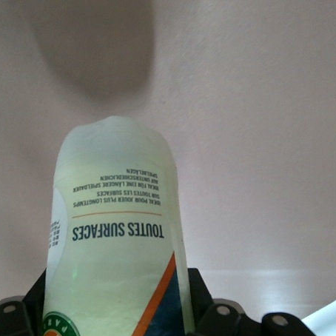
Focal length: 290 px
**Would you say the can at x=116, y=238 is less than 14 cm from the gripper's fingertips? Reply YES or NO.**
YES

